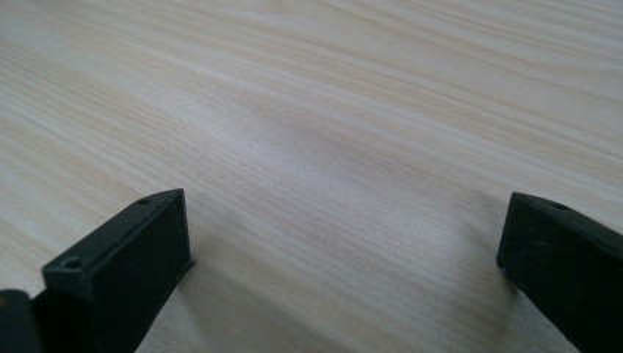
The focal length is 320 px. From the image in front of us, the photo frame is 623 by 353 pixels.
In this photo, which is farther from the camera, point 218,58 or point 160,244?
point 218,58

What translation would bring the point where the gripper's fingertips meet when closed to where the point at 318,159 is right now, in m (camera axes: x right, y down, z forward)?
(-0.006, -0.012, 0.002)

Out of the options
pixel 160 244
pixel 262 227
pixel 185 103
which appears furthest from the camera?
pixel 185 103

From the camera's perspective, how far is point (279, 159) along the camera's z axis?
0.375ft

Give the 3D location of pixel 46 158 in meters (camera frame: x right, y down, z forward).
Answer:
(-0.097, -0.007, 0.116)

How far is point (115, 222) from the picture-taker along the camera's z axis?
0.206 ft

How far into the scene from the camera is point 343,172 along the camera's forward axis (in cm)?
11.2

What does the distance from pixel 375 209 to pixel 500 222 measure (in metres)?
0.041

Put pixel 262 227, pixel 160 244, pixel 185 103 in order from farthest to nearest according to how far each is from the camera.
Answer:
pixel 185 103, pixel 262 227, pixel 160 244

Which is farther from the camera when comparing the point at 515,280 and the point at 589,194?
the point at 589,194

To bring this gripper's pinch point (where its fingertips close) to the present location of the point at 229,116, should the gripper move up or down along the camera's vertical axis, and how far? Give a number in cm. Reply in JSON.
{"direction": "up", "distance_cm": 2.9}

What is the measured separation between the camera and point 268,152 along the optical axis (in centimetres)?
11.6

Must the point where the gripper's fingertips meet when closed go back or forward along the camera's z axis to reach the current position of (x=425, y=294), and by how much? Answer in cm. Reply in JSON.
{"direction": "back", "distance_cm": 1.8}

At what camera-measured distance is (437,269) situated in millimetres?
98

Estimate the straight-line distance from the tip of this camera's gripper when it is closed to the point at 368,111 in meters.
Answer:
0.036

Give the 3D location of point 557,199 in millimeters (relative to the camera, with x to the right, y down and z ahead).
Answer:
(83, 8, 107)

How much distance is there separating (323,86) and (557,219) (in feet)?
0.296

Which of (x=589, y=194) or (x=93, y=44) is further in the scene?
(x=93, y=44)

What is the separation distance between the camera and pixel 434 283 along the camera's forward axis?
9.6 cm

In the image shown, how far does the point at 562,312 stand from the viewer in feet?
0.215

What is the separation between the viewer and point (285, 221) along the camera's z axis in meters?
0.105

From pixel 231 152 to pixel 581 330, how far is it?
0.345 feet

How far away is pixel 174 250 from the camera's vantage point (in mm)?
73

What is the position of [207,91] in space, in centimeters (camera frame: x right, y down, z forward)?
(-4.1, -3.4, 12.8)

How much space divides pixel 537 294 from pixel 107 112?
0.492 feet

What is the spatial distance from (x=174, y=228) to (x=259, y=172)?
0.044 meters

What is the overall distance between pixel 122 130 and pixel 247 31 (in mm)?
68
